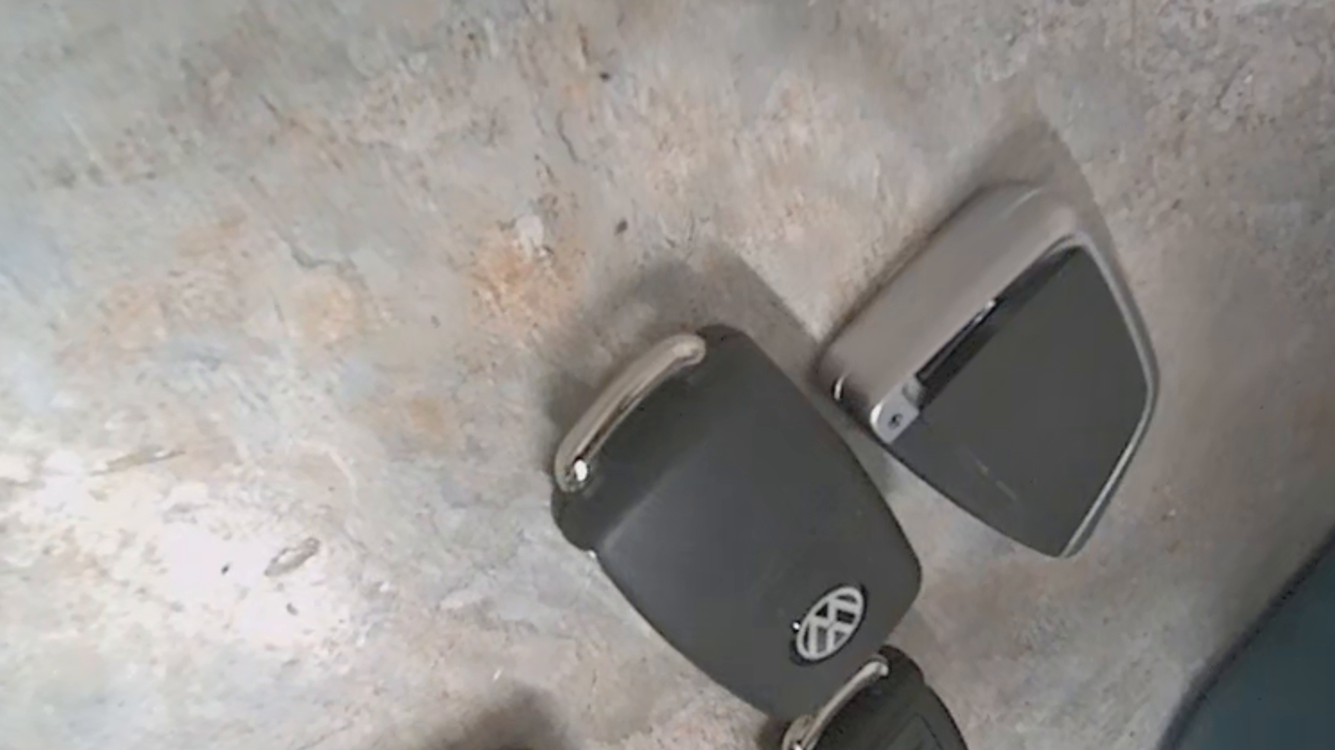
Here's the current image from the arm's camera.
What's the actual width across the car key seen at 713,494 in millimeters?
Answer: 32 mm
